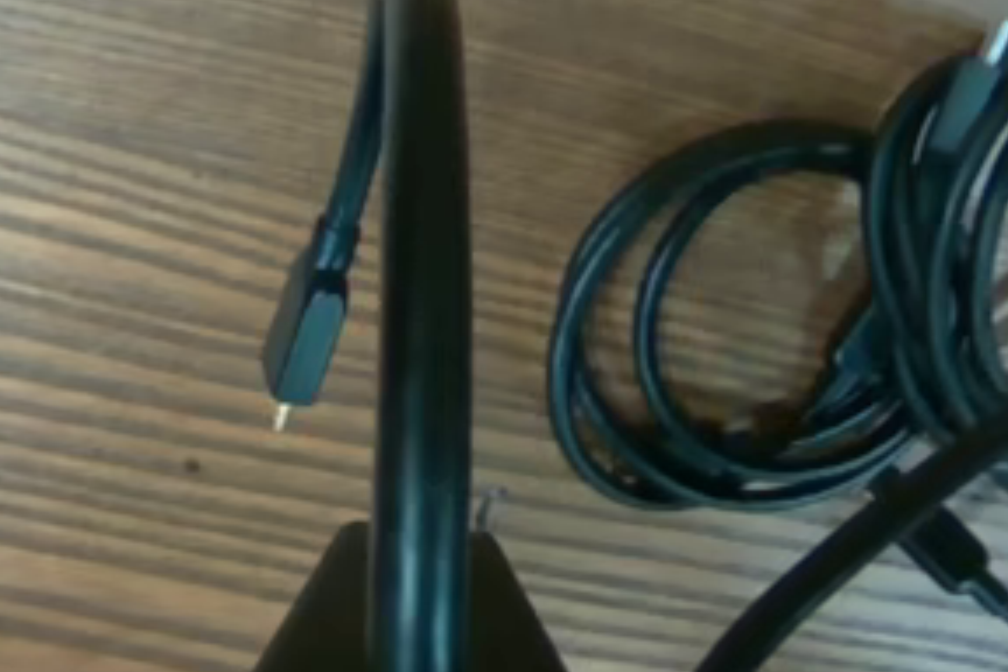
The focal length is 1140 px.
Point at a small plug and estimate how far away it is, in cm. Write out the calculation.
Pixel: (978, 71)
Edges: (938, 154), (1004, 22)
Apparent size = √((1004 − 938)² + (154 − 22)²) = 148 px
Real size ≈ 3.4 cm
Distance from the camera = focal length × real size ÷ apparent size = 1140 × 3.4 ÷ 148 = 26.2 cm
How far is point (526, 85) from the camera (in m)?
0.251
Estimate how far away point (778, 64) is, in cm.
26.0
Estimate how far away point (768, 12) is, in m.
0.257
